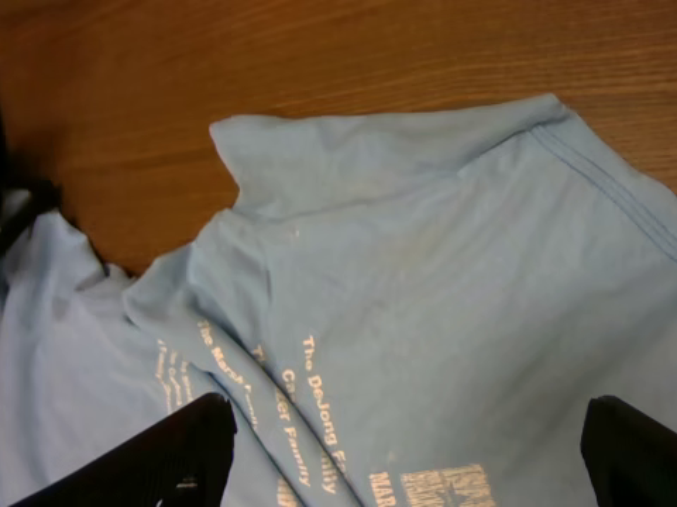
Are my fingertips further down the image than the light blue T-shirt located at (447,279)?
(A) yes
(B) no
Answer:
A
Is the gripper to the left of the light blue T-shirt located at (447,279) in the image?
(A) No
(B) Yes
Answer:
B
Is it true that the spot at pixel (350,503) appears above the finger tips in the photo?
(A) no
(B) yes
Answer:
A
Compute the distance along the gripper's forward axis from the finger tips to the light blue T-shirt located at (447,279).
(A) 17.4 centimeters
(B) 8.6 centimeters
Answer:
A
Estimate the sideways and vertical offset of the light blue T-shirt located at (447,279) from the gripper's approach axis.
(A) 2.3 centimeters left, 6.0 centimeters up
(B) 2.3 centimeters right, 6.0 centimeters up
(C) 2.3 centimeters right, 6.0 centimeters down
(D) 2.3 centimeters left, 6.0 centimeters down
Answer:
C
